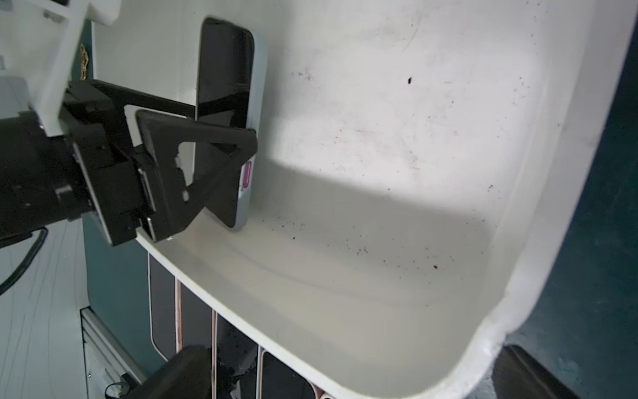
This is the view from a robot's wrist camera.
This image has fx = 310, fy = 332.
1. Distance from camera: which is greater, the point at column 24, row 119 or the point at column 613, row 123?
point at column 24, row 119
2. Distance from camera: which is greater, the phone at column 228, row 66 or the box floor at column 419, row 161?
phone
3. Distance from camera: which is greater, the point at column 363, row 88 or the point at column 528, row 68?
point at column 363, row 88
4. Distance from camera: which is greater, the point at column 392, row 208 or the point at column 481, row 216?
point at column 392, row 208
